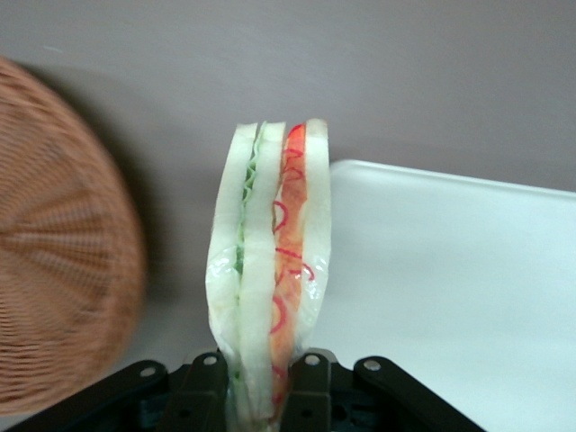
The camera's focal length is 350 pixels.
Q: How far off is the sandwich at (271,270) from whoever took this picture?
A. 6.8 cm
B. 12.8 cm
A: B. 12.8 cm
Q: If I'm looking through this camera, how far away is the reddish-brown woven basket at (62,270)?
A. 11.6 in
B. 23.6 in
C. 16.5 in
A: A. 11.6 in
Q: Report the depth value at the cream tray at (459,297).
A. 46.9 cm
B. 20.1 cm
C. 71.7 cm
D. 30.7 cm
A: D. 30.7 cm
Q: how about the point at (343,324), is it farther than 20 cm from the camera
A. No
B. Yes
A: B. Yes
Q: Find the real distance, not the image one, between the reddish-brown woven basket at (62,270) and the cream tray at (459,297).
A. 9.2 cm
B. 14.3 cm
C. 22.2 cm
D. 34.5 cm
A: D. 34.5 cm
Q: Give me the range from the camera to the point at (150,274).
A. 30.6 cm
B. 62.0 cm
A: A. 30.6 cm
